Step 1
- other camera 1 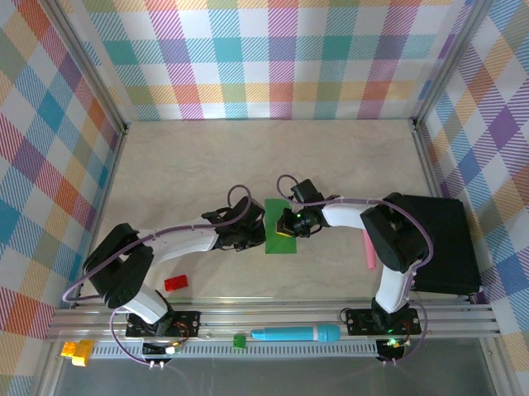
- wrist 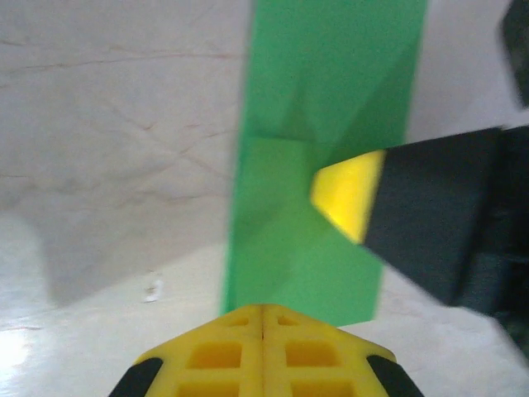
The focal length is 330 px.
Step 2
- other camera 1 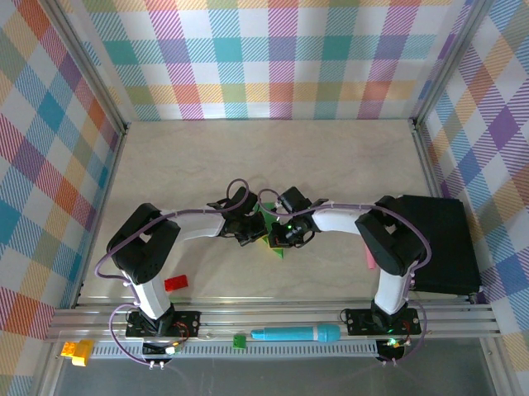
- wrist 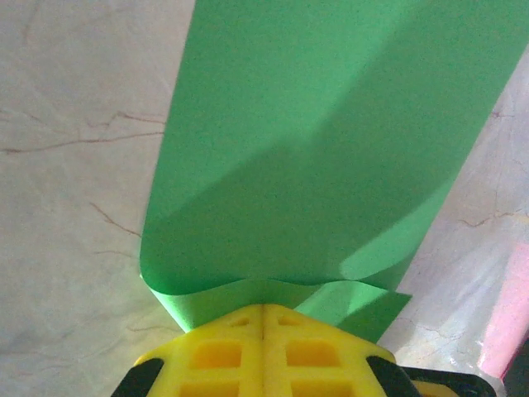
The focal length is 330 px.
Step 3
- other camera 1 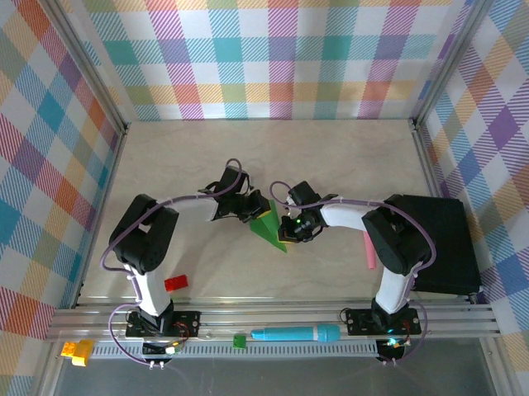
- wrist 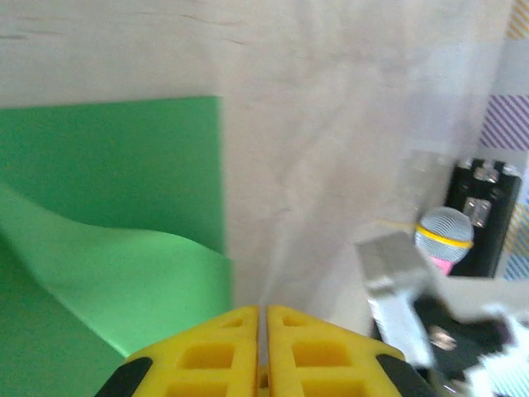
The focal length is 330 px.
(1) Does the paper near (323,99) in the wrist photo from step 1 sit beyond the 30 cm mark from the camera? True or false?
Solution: False
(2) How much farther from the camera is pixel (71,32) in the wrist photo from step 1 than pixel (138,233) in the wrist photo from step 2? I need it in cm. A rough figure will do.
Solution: 3
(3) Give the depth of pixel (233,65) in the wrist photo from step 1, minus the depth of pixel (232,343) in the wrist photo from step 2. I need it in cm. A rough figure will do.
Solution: 5
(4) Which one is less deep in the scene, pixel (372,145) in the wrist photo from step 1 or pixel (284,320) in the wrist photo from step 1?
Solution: pixel (284,320) in the wrist photo from step 1
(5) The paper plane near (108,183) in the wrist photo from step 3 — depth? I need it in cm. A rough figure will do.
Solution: 10
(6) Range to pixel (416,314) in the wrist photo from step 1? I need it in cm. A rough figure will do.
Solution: 21
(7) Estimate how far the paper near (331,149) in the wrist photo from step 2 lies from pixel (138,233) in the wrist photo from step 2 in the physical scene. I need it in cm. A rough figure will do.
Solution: 5
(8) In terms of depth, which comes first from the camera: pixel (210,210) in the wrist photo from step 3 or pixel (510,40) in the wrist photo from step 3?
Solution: pixel (210,210) in the wrist photo from step 3
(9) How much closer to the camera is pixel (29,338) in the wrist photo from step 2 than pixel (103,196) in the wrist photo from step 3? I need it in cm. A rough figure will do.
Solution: 3
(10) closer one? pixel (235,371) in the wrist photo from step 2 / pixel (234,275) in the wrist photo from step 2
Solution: pixel (235,371) in the wrist photo from step 2
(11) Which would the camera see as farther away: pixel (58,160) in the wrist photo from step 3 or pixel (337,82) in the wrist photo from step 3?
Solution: pixel (337,82) in the wrist photo from step 3
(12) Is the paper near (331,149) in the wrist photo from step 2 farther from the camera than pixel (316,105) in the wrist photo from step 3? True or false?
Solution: False
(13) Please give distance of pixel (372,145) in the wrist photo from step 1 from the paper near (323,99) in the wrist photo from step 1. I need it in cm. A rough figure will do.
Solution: 4
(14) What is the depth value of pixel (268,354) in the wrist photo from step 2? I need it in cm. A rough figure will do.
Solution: 6
